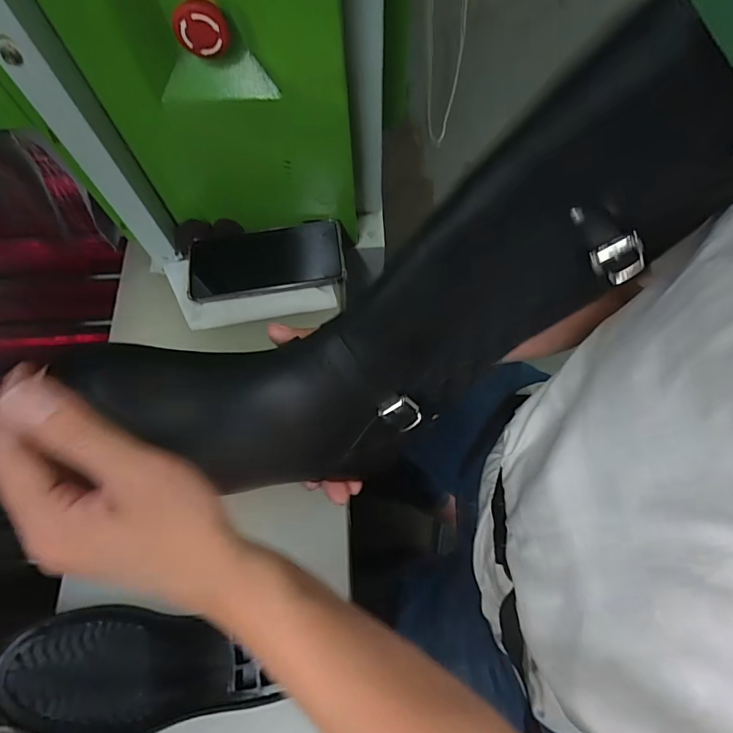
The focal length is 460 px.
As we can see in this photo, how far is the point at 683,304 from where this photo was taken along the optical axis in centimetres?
24.5

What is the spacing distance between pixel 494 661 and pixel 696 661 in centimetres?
30.4

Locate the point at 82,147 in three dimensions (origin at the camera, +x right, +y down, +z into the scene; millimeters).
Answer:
(-227, -175, 364)

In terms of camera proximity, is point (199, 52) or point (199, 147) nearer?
point (199, 52)

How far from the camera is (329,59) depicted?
17.42 inches

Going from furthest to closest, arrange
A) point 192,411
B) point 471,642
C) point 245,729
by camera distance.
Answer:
point 471,642, point 245,729, point 192,411

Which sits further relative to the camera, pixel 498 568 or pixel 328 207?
pixel 328 207

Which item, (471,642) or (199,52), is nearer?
(199,52)

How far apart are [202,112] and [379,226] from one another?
0.809 feet

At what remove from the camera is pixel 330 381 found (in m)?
0.286

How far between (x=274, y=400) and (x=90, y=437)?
101 millimetres

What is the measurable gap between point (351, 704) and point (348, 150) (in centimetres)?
42.4

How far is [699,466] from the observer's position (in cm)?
22.2

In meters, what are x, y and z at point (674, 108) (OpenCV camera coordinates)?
(0.115, -0.097, 0.168)

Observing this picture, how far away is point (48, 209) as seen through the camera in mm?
493

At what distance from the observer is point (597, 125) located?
176 mm

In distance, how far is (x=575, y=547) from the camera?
0.314 m

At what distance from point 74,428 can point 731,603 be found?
0.307 m

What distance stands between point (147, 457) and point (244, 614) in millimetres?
96

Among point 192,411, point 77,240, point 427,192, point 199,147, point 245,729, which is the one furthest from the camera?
point 427,192

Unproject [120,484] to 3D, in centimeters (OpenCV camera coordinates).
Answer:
(-12.0, 5.7, 22.9)

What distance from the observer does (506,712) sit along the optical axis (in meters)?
0.460

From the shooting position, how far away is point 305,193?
469 millimetres
